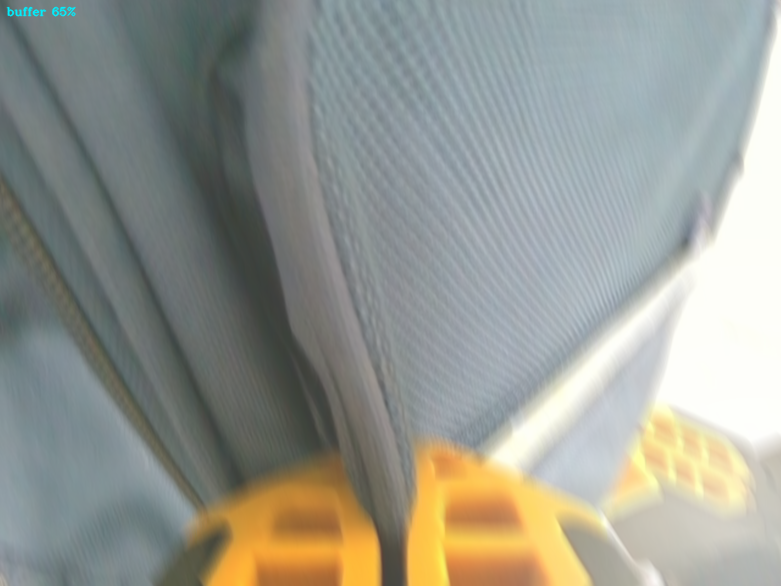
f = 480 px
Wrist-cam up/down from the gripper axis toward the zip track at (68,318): Up
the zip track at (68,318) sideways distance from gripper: Left: 4.7 cm
